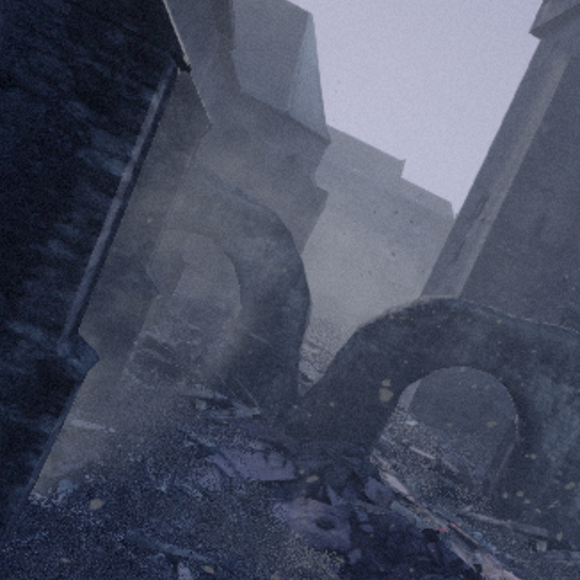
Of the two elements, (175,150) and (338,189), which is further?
(338,189)

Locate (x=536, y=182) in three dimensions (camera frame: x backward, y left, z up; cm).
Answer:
(-1667, -759, 332)

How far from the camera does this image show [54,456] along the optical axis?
7724 mm

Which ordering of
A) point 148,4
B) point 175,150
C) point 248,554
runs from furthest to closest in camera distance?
point 175,150 > point 248,554 > point 148,4

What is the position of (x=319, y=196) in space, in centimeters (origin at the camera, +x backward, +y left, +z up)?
(-2355, -132, 395)

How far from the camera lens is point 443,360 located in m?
11.0

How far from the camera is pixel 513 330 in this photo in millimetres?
10897

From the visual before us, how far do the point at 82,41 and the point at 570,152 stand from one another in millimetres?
15961

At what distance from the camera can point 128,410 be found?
934 cm

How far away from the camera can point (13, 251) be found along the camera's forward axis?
193 inches

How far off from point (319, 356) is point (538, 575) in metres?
9.66

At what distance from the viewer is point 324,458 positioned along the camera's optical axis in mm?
10027

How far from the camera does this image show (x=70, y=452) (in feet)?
25.1

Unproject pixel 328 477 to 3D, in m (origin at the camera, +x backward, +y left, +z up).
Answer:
(-9.69, -0.69, -3.11)

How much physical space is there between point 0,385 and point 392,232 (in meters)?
36.7

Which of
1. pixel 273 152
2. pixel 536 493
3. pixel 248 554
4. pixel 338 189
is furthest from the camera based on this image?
pixel 338 189

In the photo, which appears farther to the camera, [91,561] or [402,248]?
[402,248]

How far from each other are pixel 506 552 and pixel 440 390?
689 centimetres

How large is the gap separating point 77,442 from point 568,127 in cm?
1582

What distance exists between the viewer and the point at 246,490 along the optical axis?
322 inches

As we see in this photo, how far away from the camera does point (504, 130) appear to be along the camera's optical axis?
19.0 metres

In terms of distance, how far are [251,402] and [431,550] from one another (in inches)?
190

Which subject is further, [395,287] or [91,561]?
[395,287]
